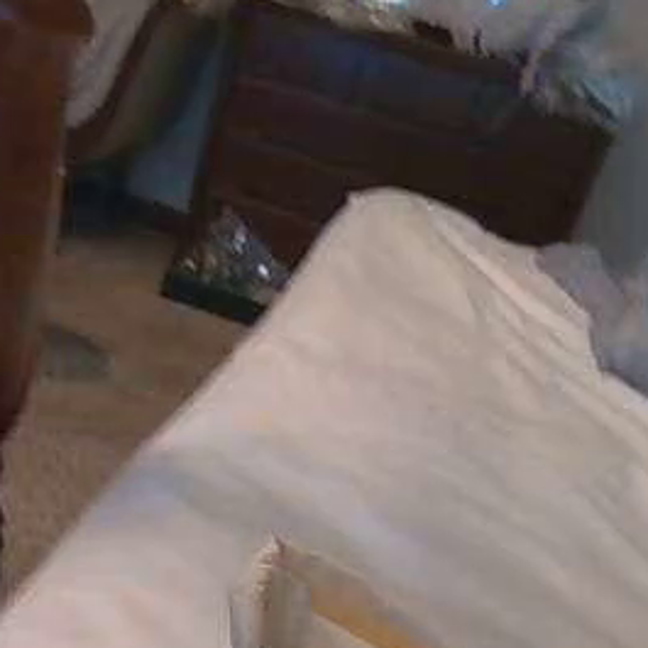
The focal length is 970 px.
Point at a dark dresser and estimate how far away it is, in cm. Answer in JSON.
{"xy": [331, 108], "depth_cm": 289.4}
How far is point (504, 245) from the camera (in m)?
1.50
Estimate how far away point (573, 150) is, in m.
2.78
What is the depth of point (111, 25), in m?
2.75
